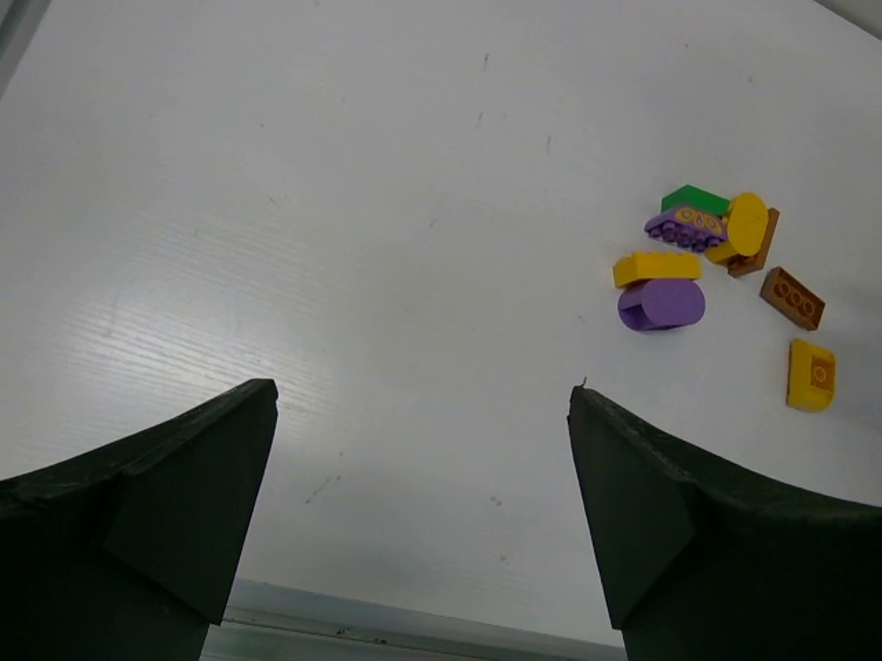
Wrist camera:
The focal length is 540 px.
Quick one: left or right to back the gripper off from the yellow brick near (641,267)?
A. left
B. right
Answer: A.
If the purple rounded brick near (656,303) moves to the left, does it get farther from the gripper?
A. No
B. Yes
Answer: A.
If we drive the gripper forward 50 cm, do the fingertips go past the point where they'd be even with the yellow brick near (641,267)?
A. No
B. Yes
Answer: B.
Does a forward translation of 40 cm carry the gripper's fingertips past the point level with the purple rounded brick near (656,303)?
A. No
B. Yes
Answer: B.
